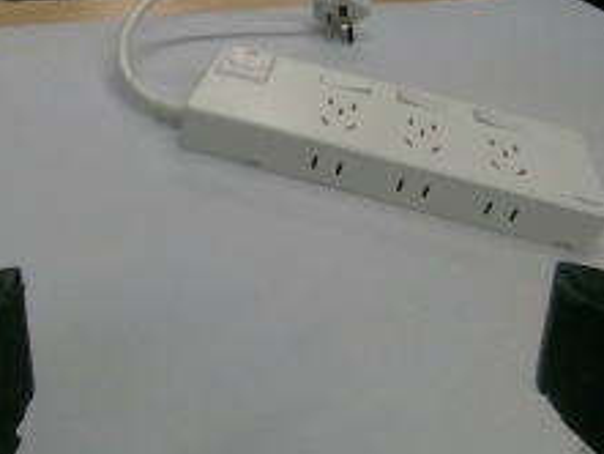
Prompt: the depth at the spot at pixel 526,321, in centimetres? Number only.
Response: 26.6

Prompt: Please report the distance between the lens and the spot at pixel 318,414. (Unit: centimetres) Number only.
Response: 20.3

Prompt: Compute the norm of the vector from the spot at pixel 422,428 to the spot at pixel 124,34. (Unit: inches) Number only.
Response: 10.9

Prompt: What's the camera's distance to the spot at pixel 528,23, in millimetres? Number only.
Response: 593

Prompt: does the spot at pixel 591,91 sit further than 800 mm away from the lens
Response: no

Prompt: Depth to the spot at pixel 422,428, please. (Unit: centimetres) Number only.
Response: 20.9

